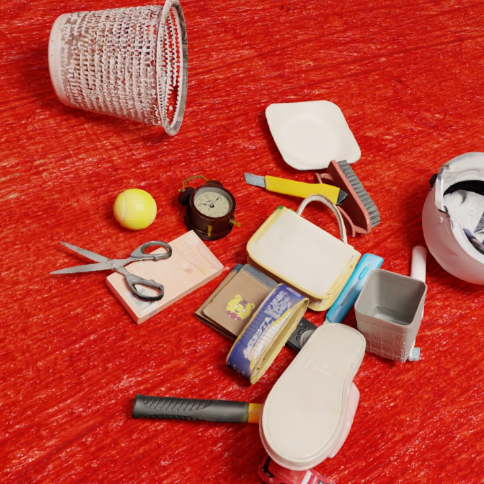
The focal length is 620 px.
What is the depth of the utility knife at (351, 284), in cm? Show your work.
Edge pixels: (374, 254), (327, 322)
Actual size across the view ≈ 13.5 cm
Apparent size = √((374 - 327)² + (322 - 254)²) = 83 px
Distance from the camera = focal length × actual size / apparent size = 620 × 13.5 / 83 = 100.8 cm
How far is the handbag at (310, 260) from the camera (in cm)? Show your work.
Edge pixels: (268, 216), (349, 277)
Actual size across the view ≈ 16.5 cm
Apparent size = √((349 - 268)² + (277 - 216)²) = 101 px
Distance from the camera = focal length × actual size / apparent size = 620 × 16.5 / 101 = 101.3 cm
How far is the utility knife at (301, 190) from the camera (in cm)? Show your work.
Edge pixels: (244, 178), (346, 197)
Actual size across the view ≈ 18.3 cm
Apparent size = √((346 - 244)² + (197 - 178)²) = 104 px
Distance from the camera = focal length × actual size / apparent size = 620 × 18.3 / 104 = 109.1 cm
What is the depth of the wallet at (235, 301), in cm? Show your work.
Edge pixels: (257, 269), (212, 328)
Actual size across the view ≈ 11.3 cm
Apparent size = √((257 - 212)² + (328 - 269)²) = 74 px
Distance from the camera = focal length × actual size / apparent size = 620 × 11.3 / 74 = 94.7 cm
